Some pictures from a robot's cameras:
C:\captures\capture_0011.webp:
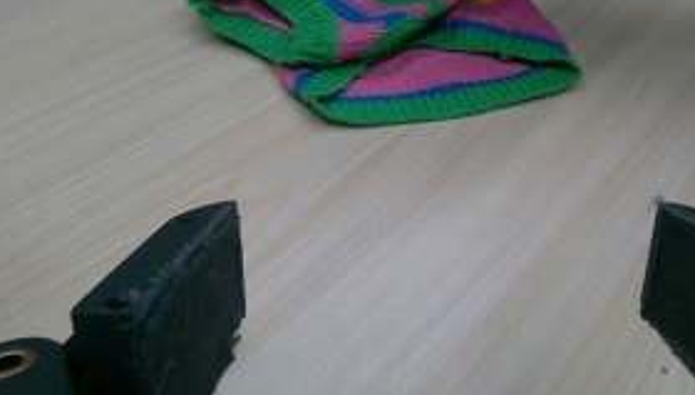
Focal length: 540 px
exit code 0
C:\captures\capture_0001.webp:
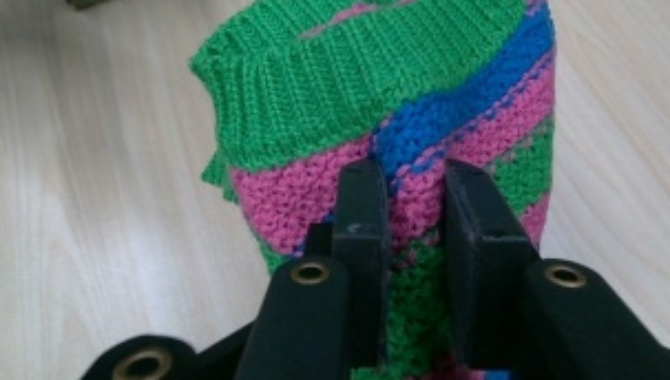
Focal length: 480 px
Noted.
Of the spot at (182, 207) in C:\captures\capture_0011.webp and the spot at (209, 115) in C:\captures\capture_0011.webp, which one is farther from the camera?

The spot at (209, 115) in C:\captures\capture_0011.webp

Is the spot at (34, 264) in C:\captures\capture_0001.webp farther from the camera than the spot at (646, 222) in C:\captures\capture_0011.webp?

Yes

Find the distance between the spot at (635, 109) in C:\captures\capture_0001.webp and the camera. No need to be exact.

30 cm

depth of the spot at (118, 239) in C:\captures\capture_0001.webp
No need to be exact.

28 cm

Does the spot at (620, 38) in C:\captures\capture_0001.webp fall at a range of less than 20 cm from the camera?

No

